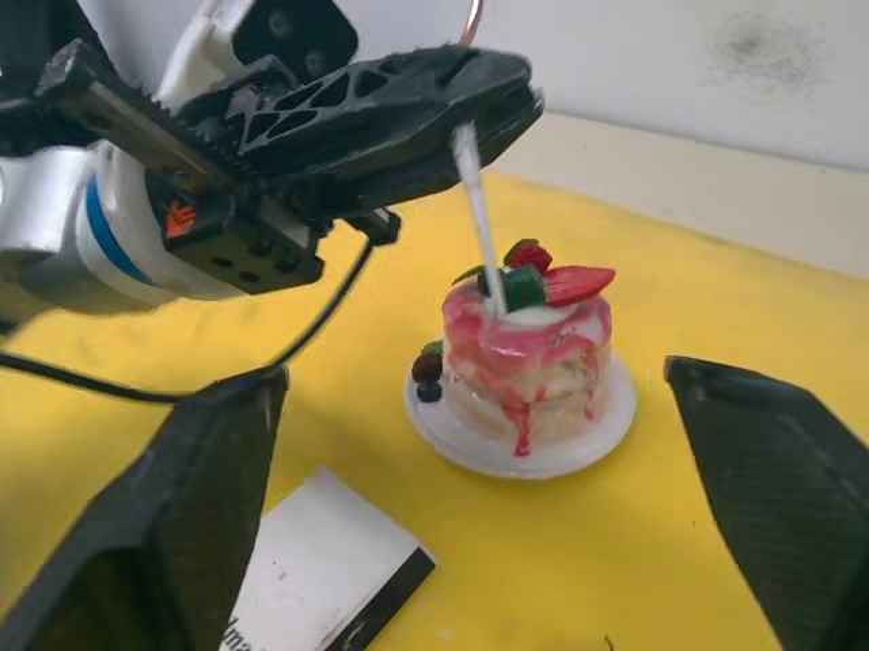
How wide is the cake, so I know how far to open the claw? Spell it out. eighty millimetres
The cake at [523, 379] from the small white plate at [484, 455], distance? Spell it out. forty-six millimetres
